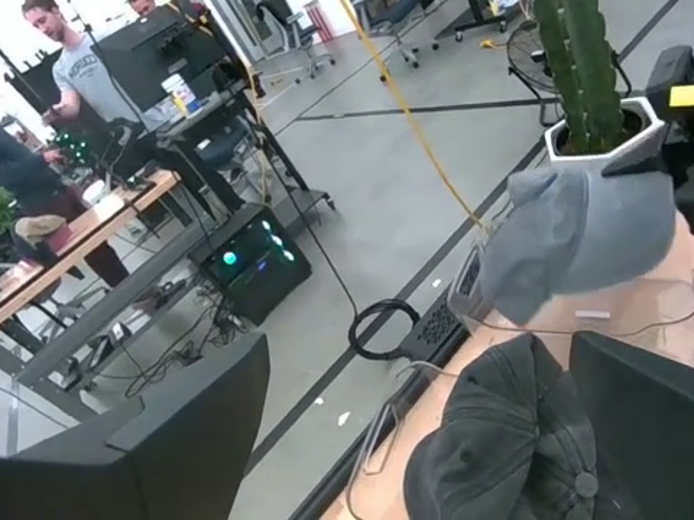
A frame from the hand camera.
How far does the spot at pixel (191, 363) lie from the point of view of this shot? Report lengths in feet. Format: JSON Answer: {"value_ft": 8.3}
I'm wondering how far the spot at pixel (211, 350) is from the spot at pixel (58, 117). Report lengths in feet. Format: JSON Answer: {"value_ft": 4.8}
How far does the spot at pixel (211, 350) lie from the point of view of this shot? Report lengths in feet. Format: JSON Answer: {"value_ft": 8.3}
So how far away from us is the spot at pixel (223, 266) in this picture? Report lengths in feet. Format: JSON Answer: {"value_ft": 8.0}
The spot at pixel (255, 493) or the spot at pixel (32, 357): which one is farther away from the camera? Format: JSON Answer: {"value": "spot at pixel (32, 357)"}
